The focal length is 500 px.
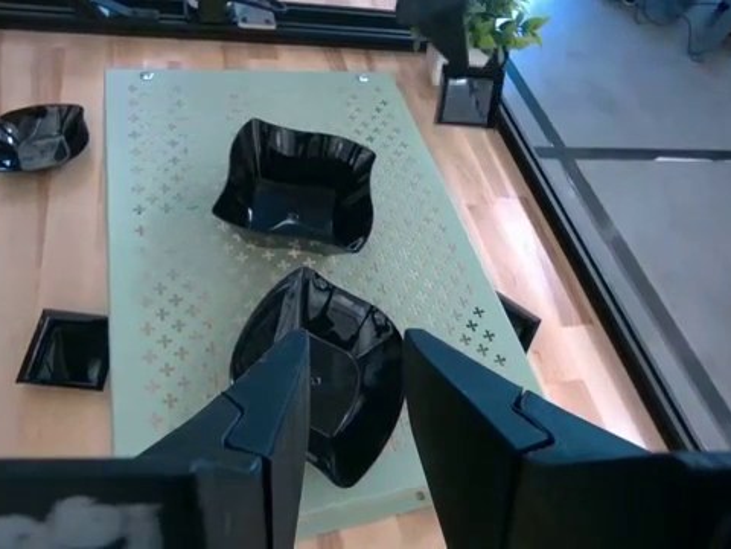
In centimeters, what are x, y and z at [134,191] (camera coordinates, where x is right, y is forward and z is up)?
(-14.1, 29.2, 5.1)

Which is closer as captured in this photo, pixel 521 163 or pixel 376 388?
pixel 376 388

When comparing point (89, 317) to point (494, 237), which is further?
point (494, 237)

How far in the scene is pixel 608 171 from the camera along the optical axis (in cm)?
218.3

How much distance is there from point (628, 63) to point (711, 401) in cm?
193.0

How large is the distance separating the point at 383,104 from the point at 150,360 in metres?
0.270

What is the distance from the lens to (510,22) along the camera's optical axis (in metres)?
0.615

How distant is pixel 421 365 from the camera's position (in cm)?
9.5

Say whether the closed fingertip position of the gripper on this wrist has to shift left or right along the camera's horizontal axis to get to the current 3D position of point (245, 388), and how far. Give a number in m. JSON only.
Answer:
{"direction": "left", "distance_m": 0.019}

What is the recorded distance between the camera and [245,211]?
291mm

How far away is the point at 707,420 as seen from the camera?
160.3cm

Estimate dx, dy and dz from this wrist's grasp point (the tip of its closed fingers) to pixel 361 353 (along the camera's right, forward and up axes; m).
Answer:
(-0.003, 0.139, -0.021)

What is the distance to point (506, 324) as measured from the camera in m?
0.313

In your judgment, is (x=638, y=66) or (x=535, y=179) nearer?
(x=535, y=179)

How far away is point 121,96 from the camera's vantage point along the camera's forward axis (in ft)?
1.086

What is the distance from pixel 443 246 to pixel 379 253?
0.046 metres

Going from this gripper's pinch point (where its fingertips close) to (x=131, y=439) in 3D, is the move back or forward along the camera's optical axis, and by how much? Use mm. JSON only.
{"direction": "forward", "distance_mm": 108}

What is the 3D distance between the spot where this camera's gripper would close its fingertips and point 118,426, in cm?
16.7

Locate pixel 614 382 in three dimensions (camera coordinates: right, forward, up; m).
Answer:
(0.239, 0.502, -0.104)

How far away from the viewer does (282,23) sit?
66.6 centimetres

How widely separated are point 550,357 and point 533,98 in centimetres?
214.7

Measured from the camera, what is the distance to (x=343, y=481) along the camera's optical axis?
218 millimetres

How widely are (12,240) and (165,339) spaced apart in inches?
10.64

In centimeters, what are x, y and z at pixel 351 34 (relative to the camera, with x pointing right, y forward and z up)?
(-2.1, 69.1, 33.4)

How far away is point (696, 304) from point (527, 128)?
940mm

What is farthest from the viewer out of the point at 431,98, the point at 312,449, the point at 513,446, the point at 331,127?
the point at 431,98

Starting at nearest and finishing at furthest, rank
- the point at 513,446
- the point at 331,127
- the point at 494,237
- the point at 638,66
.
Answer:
the point at 513,446, the point at 331,127, the point at 494,237, the point at 638,66
